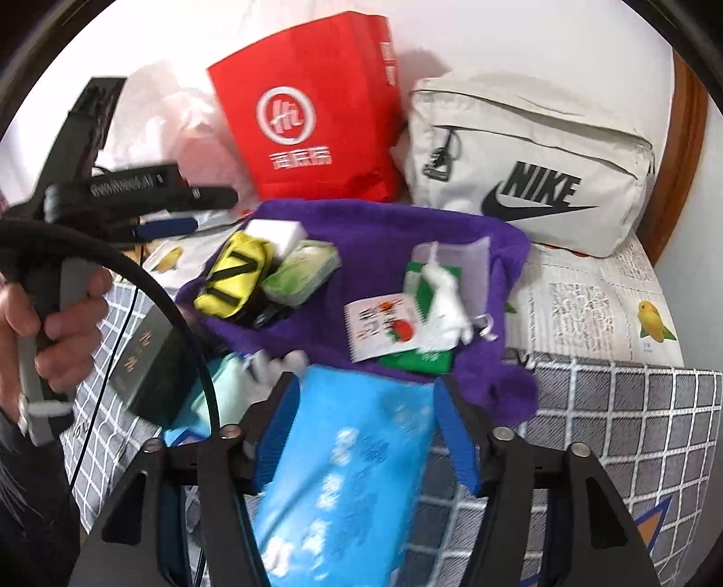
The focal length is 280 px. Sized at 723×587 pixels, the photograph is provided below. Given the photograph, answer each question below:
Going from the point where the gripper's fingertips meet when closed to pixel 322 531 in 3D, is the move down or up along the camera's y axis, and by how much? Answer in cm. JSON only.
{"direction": "down", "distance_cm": 8.7}

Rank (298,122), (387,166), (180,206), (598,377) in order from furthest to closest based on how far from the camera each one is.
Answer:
(387,166), (298,122), (598,377), (180,206)

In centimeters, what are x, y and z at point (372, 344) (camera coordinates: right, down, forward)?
(0.4, 3.0, 22.3)

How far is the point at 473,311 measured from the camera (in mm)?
230

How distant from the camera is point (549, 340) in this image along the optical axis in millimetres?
221

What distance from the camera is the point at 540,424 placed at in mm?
177

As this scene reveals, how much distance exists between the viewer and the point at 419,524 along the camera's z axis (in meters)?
0.152

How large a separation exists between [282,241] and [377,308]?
0.473ft

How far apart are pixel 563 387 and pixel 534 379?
1.25 inches

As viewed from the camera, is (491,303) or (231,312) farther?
(231,312)

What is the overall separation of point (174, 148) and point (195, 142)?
0.131 ft

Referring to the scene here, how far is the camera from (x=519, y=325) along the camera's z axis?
23.7 centimetres

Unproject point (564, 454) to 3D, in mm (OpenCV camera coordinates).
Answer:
(61, 46, 61)

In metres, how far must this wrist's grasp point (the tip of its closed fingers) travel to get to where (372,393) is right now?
0.038

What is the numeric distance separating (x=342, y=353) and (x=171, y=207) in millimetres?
165

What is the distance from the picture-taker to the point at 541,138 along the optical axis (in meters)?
0.215

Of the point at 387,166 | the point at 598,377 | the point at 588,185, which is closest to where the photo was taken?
the point at 598,377

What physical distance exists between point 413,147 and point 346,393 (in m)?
0.287

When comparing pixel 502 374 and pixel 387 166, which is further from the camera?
pixel 387 166

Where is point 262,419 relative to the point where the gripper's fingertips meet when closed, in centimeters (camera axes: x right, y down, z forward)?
(-3.5, 0.0, -4.9)

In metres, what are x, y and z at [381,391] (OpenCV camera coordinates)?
(0.009, 0.051, 0.164)

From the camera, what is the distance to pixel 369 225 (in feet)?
1.104

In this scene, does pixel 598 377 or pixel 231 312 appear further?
pixel 231 312

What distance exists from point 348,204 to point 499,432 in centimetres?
31.9

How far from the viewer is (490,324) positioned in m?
0.202

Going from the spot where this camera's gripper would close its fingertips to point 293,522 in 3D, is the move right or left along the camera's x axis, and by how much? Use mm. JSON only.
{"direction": "left", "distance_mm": 43}

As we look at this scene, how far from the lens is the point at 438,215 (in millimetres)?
297
